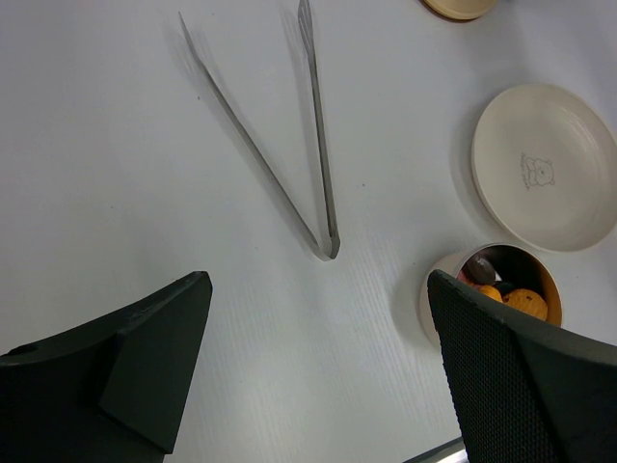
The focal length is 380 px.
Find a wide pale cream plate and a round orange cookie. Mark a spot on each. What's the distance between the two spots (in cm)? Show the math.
Wide pale cream plate: at (545, 151), depth: about 44.2 cm
Round orange cookie: at (527, 301), depth: about 35.8 cm
Difference across the image: about 17.6 cm
Depth difference = 44.2 - 35.8 = 8.4 cm
Straight-line distance = sqrt(difference across the image^2 + depth difference^2) = sqrt(17.6^2 + 8.4^2) = 19.5 cm
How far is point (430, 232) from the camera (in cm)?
39.8
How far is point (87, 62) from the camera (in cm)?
36.0
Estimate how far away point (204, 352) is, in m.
0.334
